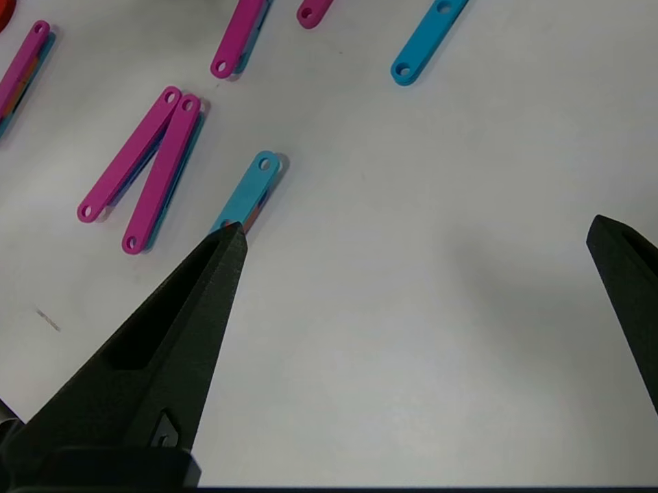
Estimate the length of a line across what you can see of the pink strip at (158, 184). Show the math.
Actual size ~ 12.8 cm
Endpoints: (131, 253), (193, 96)
Apparent size = sqrt((193 - 131)**2 + (253 - 96)**2) = 169 px
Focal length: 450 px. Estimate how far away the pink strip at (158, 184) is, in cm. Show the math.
Distance = focal length * actual size / apparent size = 450 * 12.8 / 169 = 34.1 cm
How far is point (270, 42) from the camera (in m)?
0.343
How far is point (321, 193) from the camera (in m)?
0.304
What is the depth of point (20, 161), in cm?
40.2
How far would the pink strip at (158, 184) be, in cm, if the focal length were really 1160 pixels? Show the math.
Distance = focal length * actual size / apparent size = 1160 * 12.8 / 169 = 87.9 cm
